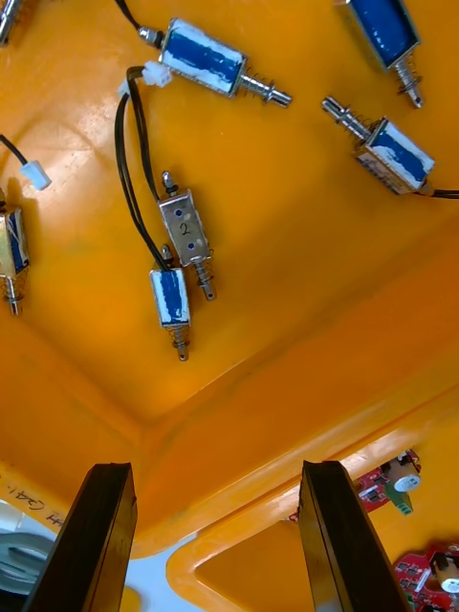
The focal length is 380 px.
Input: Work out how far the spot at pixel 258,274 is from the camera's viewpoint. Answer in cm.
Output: Roughly 18.4 centimetres.
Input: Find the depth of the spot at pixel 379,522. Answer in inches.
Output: About 10.3 inches from the camera.
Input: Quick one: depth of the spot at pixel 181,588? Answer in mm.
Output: The depth is 182 millimetres.
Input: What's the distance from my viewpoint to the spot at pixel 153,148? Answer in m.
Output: The camera is 0.159 metres from the spot at pixel 153,148.
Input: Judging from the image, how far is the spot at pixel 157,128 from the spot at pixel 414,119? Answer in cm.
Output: Roughly 10.8 centimetres.
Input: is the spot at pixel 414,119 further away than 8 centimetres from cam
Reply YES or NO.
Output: YES
